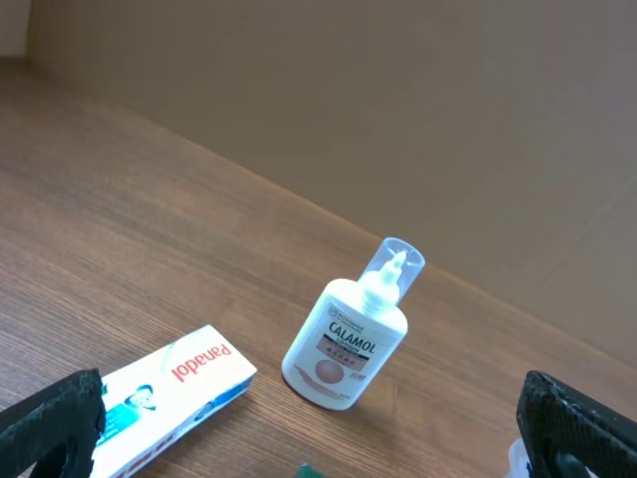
1. Estimate, in the real 3D scene, the distance from point [343, 202] to point [124, 380]. In cm, please.
43.2 cm
2. Looking from the camera, how much further away is point [259, 290] than point [530, 398]? In cm, please.
31.8 cm
3. How much deeper does point [343, 202] sit in the image than point [124, 380]? In cm, please.
38.6 cm
4. What's the z-distance of point [487, 361] from the camera? In cm, please.
47.7 cm
5. Measure how much further back point [462, 100] is relative to point [207, 391]. In cm, please.
27.6 cm
6. Now find how far point [530, 398] is from point [259, 290]. In cm, please.
33.4 cm
7. Work out how far point [462, 100] is from point [487, 361]. In cm, please.
31.3 cm
